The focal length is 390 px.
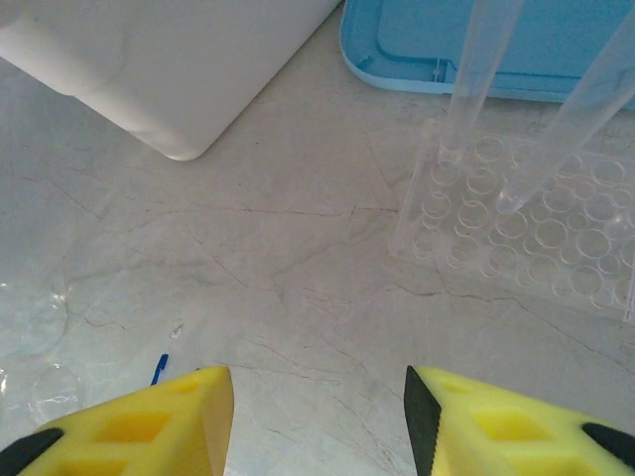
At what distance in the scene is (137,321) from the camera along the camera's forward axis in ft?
0.84

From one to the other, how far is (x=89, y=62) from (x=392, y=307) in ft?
0.63

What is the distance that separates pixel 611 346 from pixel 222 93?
264 millimetres

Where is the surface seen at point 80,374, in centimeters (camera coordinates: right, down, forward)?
(-15.4, 8.9, 25.6)

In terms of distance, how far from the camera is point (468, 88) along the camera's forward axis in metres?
0.17

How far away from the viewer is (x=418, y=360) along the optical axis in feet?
0.72

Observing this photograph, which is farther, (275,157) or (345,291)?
(275,157)

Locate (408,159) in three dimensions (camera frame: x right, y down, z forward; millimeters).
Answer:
(61, -51, 248)

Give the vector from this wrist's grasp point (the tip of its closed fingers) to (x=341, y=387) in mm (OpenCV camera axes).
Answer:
(15, 50, 132)

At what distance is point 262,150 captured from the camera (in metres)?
0.27

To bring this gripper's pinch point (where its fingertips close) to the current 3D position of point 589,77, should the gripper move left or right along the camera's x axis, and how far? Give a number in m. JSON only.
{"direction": "right", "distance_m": 0.085}

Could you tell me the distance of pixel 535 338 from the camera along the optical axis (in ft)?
0.69

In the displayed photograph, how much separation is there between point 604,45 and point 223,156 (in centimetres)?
25.0

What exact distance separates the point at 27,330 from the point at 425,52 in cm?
33.3

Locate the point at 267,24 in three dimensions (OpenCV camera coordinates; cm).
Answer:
(-2.7, -12.9, 23.2)

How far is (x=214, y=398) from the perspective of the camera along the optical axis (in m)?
0.08

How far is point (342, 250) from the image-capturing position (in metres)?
0.24

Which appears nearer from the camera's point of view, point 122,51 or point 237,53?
point 122,51

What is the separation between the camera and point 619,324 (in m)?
0.21

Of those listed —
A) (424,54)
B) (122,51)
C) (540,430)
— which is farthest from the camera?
(424,54)

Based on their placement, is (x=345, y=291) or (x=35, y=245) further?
(x=35, y=245)

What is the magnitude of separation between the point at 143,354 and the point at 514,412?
0.24m

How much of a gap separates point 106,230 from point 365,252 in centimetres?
18.5

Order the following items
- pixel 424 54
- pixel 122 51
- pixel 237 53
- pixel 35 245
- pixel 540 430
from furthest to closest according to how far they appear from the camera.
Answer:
pixel 35 245 > pixel 424 54 > pixel 237 53 > pixel 122 51 > pixel 540 430

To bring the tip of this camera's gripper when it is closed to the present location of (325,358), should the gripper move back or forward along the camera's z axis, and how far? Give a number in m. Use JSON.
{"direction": "forward", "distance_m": 0.137}

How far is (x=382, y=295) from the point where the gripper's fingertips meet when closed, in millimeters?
145

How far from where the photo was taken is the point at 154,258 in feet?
0.87
